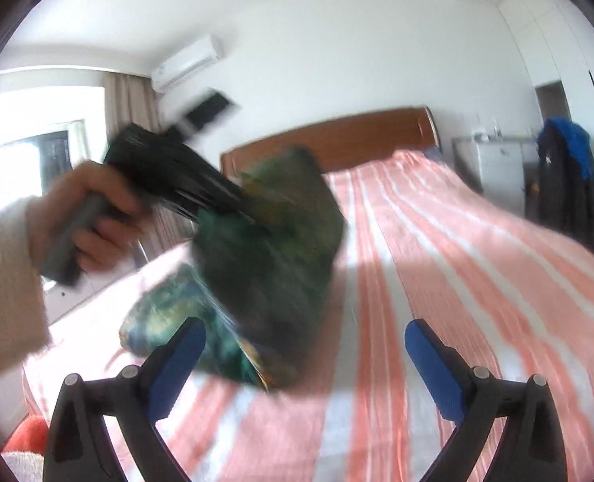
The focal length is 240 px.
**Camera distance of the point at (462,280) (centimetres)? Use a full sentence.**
The point at (462,280) sits 33.4 centimetres from the camera.

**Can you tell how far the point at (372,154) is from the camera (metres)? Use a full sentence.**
The point at (372,154) sits 1.649 metres from the camera.

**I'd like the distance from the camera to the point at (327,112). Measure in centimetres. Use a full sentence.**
The point at (327,112) appears at a camera distance of 176.7 centimetres.

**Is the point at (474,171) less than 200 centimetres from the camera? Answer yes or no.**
Yes.

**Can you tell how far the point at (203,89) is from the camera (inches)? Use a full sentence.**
In this image, the depth of the point at (203,89) is roughly 75.4 inches.

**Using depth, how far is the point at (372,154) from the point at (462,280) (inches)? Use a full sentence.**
distance from the point at (372,154) to the point at (462,280) is roughly 59.7 inches

